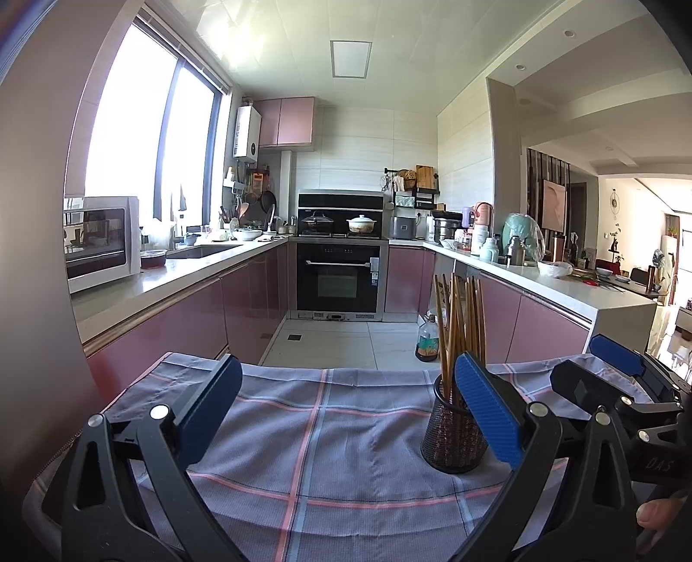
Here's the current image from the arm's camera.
Depth of the black oven at (x=340, y=276) from the viewer? Roughly is fine. Use a full sentence. Answer: From the look of it, the black oven at (x=340, y=276) is 2.5 m from the camera.
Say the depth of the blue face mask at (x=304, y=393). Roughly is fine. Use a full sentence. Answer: No blue face mask in view, so I can't say.
Estimate depth: the point at (x=304, y=269). Roughly is fine. Use a full sentence. Answer: The distance between the lens and the point at (x=304, y=269) is 2.4 m.
i need the depth for the point at (x=329, y=158)
Roughly is fine. Use a full sentence. Answer: The point at (x=329, y=158) sits 2.7 m from the camera.
